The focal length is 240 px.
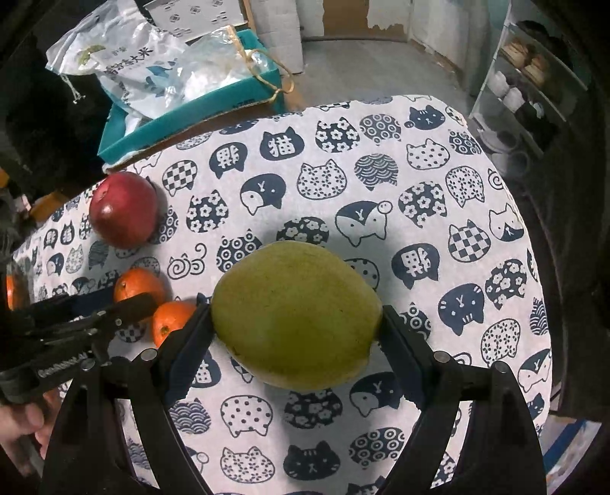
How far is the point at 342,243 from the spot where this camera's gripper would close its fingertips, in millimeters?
74

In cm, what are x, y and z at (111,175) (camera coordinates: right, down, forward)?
(-16.6, -6.4, 15.9)

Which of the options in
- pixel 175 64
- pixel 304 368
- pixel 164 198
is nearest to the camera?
pixel 304 368

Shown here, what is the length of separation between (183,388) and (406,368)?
8.5cm

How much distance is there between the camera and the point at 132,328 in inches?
6.83

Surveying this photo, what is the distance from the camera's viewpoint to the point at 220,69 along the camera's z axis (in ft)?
0.991

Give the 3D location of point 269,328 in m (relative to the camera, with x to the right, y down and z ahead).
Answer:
(-0.010, 0.033, 0.090)

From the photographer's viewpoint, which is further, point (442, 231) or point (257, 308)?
point (442, 231)

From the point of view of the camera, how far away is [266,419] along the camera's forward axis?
14.0 cm

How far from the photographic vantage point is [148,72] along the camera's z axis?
0.914 ft

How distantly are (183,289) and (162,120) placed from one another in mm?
288

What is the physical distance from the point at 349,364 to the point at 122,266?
23.0cm

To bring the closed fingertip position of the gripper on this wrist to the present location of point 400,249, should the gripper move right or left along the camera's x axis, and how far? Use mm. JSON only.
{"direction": "right", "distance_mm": 81}

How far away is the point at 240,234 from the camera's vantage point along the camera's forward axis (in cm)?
19.4

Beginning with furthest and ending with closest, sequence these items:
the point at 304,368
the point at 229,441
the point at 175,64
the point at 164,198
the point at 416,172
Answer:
1. the point at 175,64
2. the point at 164,198
3. the point at 416,172
4. the point at 229,441
5. the point at 304,368

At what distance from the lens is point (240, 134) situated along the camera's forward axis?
0.666 ft

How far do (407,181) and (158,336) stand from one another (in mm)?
231

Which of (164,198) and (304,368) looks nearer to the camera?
(304,368)

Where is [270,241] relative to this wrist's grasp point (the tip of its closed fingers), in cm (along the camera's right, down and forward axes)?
(-2.1, -4.0, 6.0)

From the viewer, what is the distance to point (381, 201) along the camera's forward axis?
0.606 feet

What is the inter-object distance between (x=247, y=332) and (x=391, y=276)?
119 millimetres

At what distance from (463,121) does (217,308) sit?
29.7 centimetres

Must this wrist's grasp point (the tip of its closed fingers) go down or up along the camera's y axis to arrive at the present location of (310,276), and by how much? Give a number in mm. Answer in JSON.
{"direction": "up", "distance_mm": 24}

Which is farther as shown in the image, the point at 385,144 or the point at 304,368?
the point at 385,144

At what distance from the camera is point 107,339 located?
99mm

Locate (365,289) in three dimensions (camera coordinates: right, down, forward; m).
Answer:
(0.032, 0.019, 0.101)

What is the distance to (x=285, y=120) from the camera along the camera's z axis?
202 millimetres
